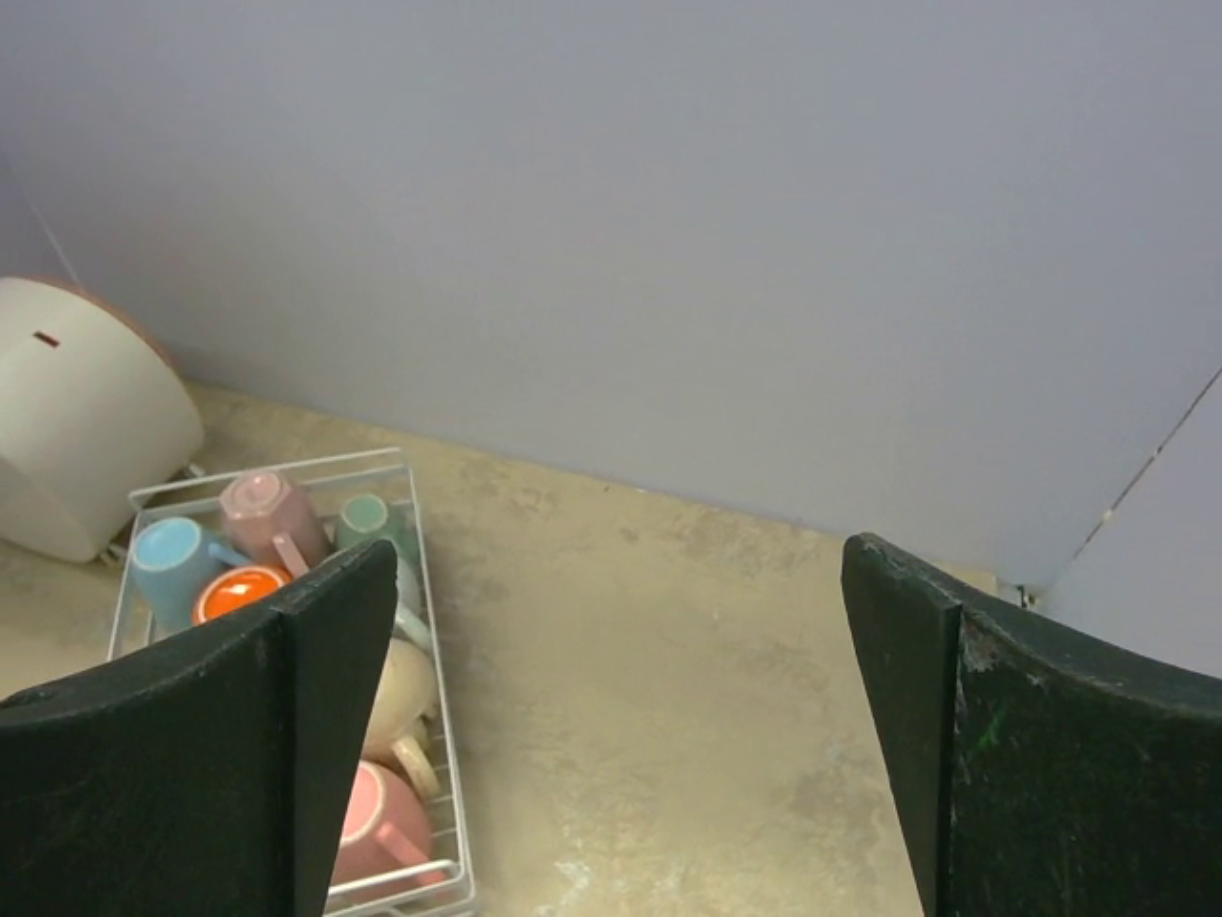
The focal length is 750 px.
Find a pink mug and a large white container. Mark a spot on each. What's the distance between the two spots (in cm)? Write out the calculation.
Pink mug: at (270, 514), depth ≈ 66.5 cm
Large white container: at (100, 419), depth ≈ 69.7 cm
Offset in the image plane ≈ 19.7 cm
Depth offset = 69.7 − 66.5 = 3.2 cm
Distance = √(offset in the image plane² + depth offset²) = √(19.7² + 3.2²) = 20.0 cm
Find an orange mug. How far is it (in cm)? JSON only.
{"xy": [239, 587], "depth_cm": 63.9}
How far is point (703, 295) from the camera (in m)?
0.696
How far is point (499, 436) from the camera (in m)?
0.912
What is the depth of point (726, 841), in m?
0.634
